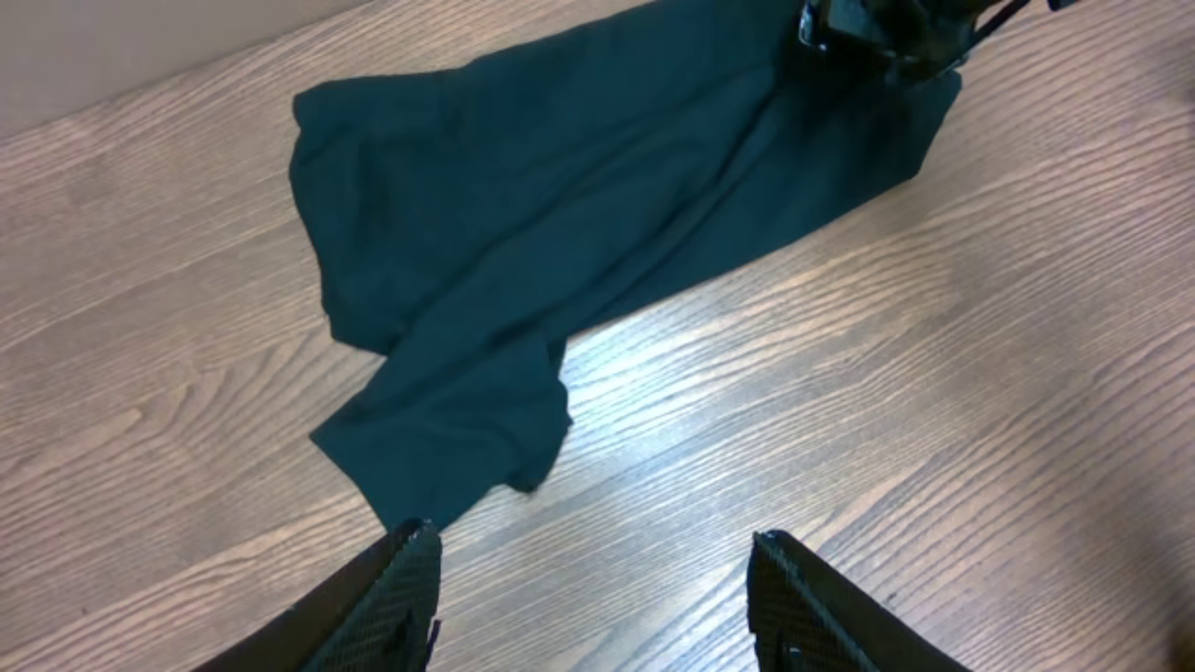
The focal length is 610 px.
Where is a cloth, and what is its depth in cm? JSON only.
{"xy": [536, 185], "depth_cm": 47.8}
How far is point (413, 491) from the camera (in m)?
0.421
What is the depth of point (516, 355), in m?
0.442
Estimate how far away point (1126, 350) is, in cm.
46.5
